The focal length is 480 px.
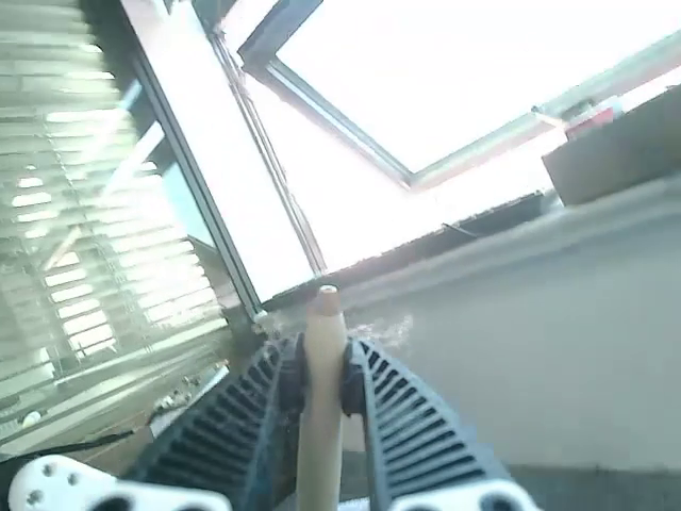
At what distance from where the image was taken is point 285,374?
11.3 cm

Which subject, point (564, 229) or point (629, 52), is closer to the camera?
point (564, 229)

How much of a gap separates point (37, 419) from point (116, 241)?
1.003ft

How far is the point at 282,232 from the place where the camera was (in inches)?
39.56

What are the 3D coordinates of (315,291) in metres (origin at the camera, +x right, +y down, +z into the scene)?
(-0.057, 0.053, 0.727)

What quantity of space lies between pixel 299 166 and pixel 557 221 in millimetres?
750

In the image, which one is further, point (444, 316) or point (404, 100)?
point (404, 100)

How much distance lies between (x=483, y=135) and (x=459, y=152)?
0.247 ft

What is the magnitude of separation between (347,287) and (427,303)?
0.12 meters

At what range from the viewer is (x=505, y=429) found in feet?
1.92

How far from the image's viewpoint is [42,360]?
2.373 feet

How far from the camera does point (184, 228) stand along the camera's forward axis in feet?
3.04

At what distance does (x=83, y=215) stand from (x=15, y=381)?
0.936 feet

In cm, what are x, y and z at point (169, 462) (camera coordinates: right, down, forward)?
(-3.2, 3.6, 8.4)

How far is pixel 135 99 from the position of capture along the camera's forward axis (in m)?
0.96

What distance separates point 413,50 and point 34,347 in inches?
33.82

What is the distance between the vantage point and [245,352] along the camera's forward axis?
35.12 inches

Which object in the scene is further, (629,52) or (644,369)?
(629,52)

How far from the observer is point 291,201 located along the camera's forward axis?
1.04 metres

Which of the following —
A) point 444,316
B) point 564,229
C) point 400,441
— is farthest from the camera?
point 444,316

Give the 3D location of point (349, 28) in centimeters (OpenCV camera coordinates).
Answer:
(-0.7, -46.7, 98.6)

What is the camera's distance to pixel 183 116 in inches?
37.17

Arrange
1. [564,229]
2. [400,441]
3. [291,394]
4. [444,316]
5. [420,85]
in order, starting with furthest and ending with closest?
[420,85], [444,316], [564,229], [291,394], [400,441]
